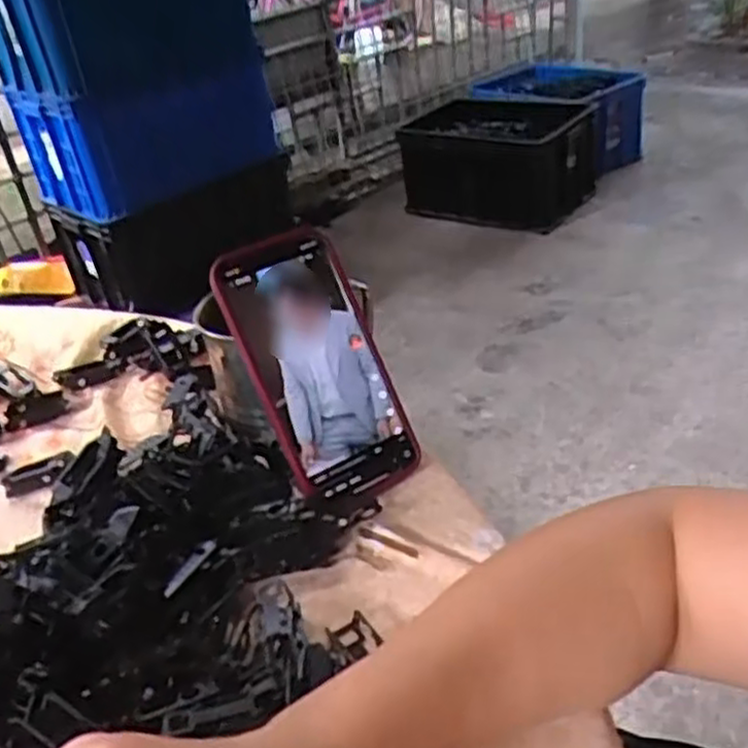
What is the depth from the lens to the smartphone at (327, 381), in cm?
45.8
